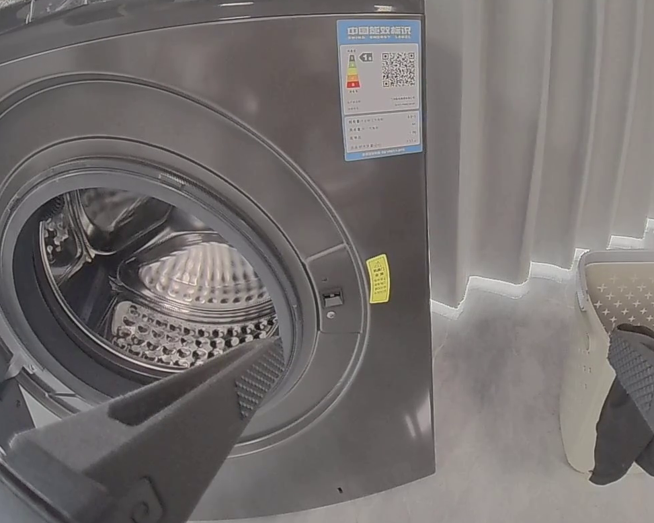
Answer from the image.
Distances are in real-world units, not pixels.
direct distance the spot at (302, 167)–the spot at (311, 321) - 6.4 in.
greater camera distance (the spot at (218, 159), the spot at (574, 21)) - The spot at (574, 21).
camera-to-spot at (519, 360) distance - 29.9 in.
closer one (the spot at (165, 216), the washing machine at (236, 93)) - The washing machine at (236, 93).
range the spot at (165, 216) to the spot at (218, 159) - 14.8 in.
